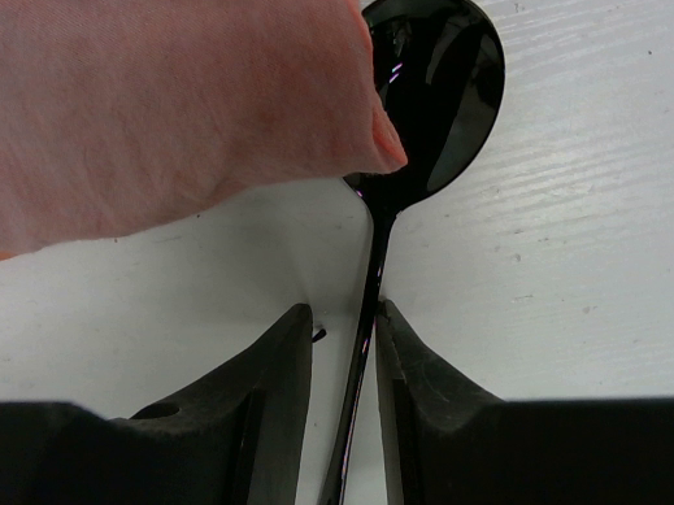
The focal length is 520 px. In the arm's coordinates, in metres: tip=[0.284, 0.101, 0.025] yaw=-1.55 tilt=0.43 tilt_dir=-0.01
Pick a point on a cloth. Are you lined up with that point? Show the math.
Cloth: pixel (138, 77)
Going straight down, the gripper lands at: (343, 306)
Error right in the picture ≈ -0.036 m
Error up in the picture ≈ 0.069 m
Picture right, in the arm's axes = (cos(yaw), sin(yaw)) = (cos(-1.55), sin(-1.55)) = (0.021, -1.000)
Picture up, in the arm's axes = (-sin(yaw), cos(yaw)) = (1.000, 0.021)
Move = error right · picture right + error up · picture up = -0.036 · (0.021, -1.000) + 0.069 · (1.000, 0.021) = (0.068, 0.037) m
New position = tip + move = (0.284, 0.101) + (0.068, 0.037) = (0.352, 0.138) m
Length of the move = √(0.068² + 0.037²) = 0.077 m
Lined up (within 0.02 m)? 0.077 ≥ 0.02, so no
